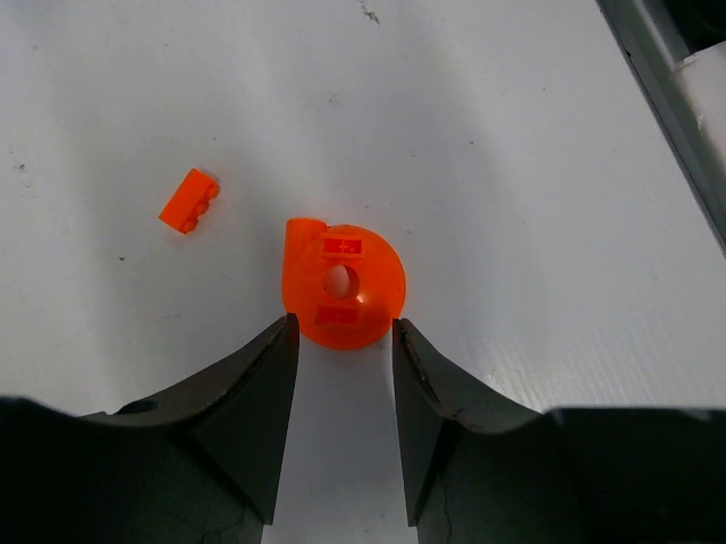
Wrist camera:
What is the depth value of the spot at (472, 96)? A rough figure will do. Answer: Looking through the camera, the spot at (472, 96) is about 7 inches away.
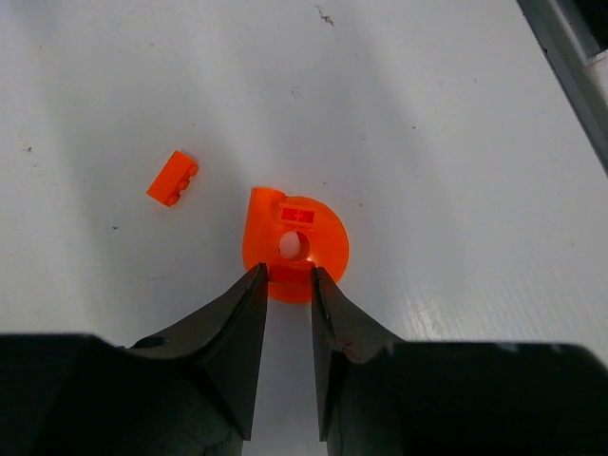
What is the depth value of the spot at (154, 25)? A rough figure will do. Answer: Looking through the camera, the spot at (154, 25) is about 7 inches away.
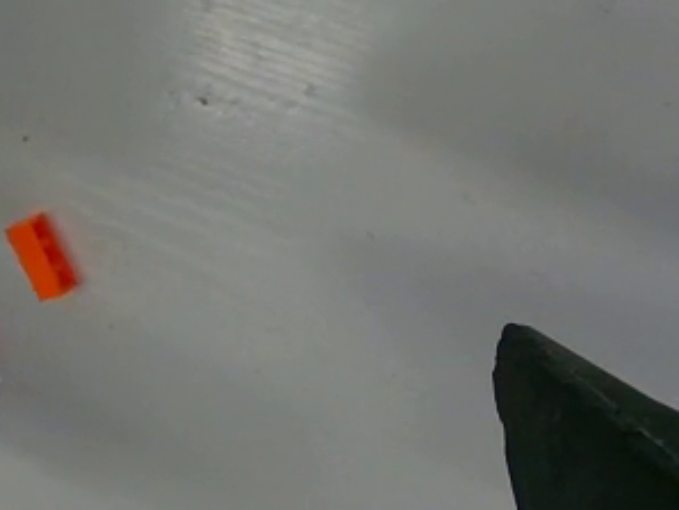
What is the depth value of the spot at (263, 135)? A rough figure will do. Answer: Looking through the camera, the spot at (263, 135) is about 9 inches away.
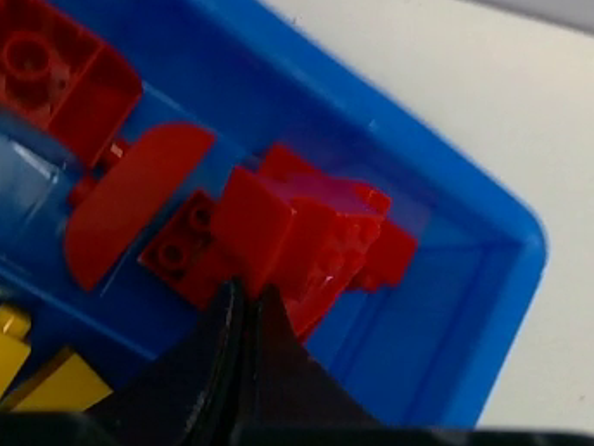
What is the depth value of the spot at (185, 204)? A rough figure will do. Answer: Looking through the camera, the spot at (185, 204) is about 9 inches away.
